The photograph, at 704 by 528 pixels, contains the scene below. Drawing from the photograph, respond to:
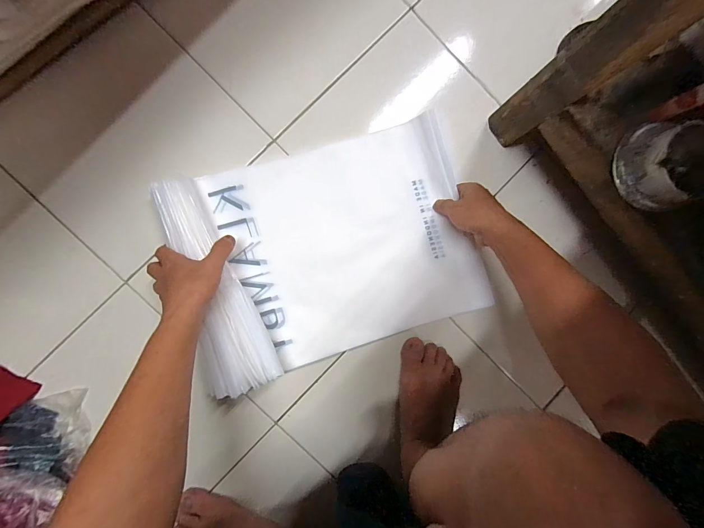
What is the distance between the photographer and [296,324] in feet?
1.62

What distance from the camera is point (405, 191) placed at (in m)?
0.51

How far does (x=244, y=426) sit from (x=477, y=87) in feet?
2.08

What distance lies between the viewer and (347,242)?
20.47 inches

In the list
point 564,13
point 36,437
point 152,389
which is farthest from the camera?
point 564,13

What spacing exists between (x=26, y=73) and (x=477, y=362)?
774mm

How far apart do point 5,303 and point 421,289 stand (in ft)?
1.98

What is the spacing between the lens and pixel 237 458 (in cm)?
49.0

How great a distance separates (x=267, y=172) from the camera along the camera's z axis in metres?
0.49

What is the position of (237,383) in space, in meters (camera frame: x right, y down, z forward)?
(-0.150, 0.156, 0.433)

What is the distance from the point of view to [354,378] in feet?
1.67

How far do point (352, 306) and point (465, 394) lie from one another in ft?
0.72

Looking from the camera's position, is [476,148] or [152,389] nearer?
[152,389]

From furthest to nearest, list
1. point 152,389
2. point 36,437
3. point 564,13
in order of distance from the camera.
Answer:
point 564,13 > point 36,437 > point 152,389

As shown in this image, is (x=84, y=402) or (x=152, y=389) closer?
(x=152, y=389)

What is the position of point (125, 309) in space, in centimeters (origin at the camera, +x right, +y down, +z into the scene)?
(-32.7, 6.5, 47.7)

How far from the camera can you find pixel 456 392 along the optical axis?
49.8cm

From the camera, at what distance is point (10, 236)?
47.6 cm

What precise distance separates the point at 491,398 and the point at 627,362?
26.5 cm

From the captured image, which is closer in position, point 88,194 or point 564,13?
point 88,194

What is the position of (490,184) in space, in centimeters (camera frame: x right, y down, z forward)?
(22.8, -13.1, 54.3)

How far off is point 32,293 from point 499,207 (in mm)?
654

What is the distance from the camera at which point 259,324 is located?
445 mm
